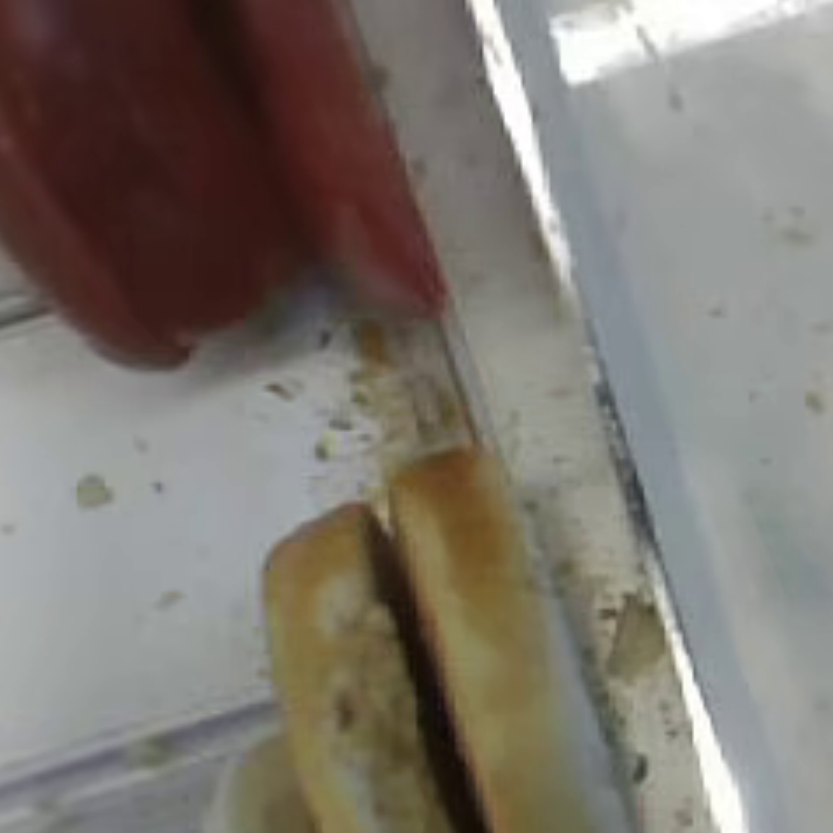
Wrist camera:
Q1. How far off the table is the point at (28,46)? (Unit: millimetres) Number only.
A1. 60

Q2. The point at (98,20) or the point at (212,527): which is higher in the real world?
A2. point at (98,20)

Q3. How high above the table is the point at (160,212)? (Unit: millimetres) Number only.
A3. 49

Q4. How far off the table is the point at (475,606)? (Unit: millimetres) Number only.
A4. 89

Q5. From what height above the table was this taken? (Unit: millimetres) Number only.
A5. 272

